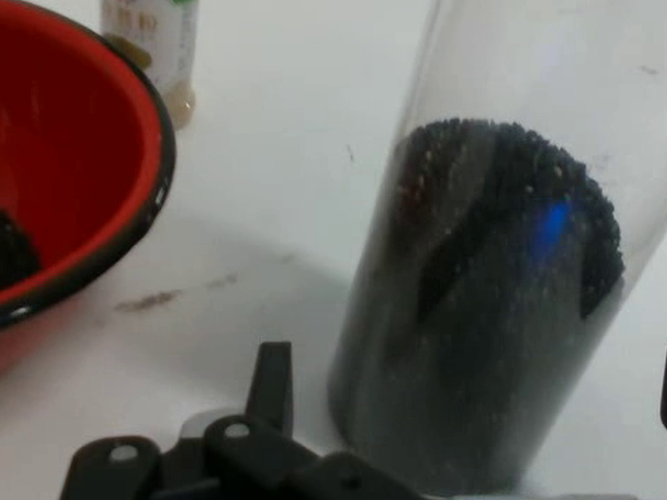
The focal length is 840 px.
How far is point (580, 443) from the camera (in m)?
0.262
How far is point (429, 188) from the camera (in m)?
0.182
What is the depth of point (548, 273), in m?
0.180
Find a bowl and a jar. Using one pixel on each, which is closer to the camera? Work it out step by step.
Bowl: at (30, 196), depth: about 27.0 cm
Jar: at (520, 268), depth: about 18.0 cm
Compare the depths: 18.0 < 27.0
Answer: jar
